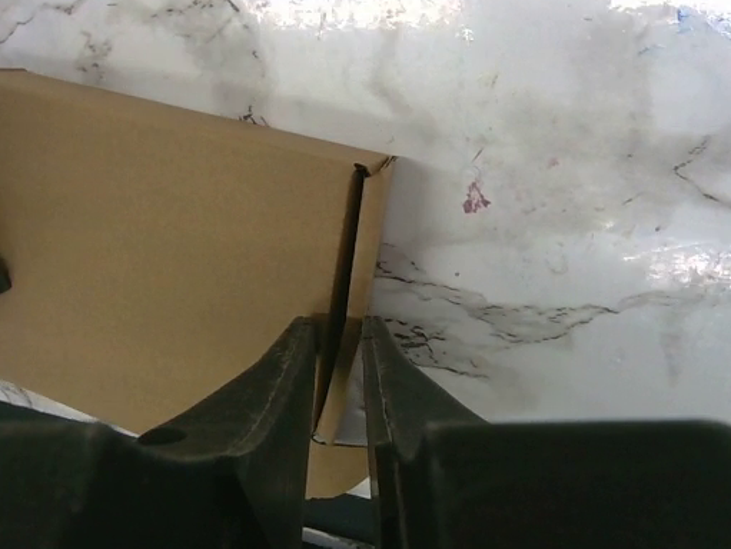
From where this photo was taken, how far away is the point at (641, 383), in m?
0.157 metres.

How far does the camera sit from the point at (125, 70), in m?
I'd say 0.176 metres.

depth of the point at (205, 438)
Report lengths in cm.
Depth: 7.3 centimetres.

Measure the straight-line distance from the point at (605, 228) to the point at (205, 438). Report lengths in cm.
About 11.7 centimetres, straight-line.

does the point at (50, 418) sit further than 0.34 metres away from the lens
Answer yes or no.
no

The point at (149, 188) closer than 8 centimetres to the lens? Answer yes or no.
no

